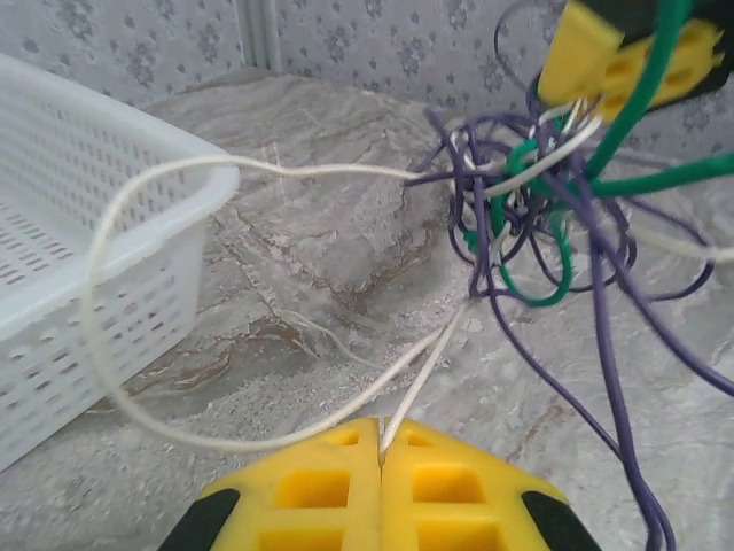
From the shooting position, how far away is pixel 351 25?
24.19 inches

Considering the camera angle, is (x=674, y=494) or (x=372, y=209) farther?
(x=372, y=209)

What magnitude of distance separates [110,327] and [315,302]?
0.407 feet

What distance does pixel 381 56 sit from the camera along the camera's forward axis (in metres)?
0.621

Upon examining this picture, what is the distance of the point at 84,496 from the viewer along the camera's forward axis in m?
0.198

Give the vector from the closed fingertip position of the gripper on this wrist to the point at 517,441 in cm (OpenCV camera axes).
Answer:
(7.1, 4.7, 13.0)

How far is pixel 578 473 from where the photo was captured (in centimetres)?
21.2

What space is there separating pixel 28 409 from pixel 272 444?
0.103 meters

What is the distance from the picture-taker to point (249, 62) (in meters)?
0.688

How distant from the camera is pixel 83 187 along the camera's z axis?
0.282 meters

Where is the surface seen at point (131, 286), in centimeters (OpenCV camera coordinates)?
(-10.3, 0.4, 19.1)

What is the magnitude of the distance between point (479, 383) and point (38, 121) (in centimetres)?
31.3

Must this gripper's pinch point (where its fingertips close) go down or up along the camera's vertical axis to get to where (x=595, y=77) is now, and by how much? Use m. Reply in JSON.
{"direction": "up", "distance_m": 0.118}

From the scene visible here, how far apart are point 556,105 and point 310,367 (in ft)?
0.596

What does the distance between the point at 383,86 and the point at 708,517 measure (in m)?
0.600

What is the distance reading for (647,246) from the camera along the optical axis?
348 millimetres

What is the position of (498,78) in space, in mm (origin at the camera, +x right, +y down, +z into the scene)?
(159, -250, 566)

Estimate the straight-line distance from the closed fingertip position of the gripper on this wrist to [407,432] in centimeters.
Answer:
1.2

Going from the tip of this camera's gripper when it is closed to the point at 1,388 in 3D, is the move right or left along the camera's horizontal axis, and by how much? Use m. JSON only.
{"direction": "left", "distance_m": 0.140}

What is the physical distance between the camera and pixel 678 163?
0.455 meters

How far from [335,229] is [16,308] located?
0.233 metres

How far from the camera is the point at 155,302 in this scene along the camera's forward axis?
21.2 cm

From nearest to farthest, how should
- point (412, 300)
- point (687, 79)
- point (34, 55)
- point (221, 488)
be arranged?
point (221, 488) < point (687, 79) < point (412, 300) < point (34, 55)

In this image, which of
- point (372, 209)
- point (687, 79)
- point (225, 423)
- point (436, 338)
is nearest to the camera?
point (687, 79)

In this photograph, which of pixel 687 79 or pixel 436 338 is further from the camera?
pixel 436 338

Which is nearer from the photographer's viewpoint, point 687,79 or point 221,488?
point 221,488

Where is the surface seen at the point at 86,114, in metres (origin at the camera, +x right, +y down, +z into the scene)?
(-0.162, -0.092, 0.253)
